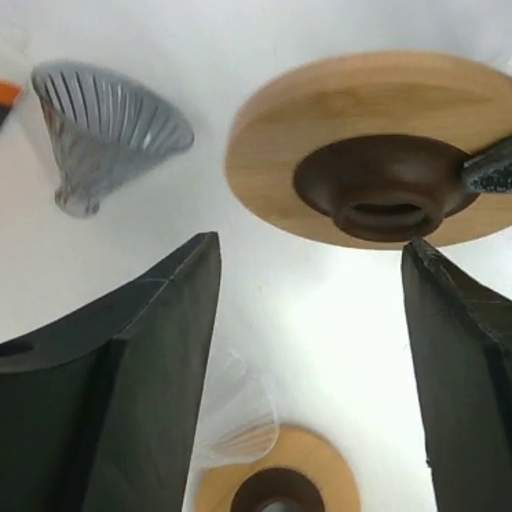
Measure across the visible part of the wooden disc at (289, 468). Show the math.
True span ≈ 9.8 cm
Opposite edges: (214, 468), (348, 468)
Span in the image = 348 - 214 = 134 px
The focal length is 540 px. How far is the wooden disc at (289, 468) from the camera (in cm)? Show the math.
Depth = focal length * true span / span in the image = 540 * 9.8 / 134 = 39.5 cm
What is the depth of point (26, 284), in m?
0.396
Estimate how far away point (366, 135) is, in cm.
17.5
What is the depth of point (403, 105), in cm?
16.1
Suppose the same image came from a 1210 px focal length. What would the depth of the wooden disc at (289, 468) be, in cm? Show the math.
Depth = focal length * true span / span in the image = 1210 * 9.8 / 134 = 88.5 cm
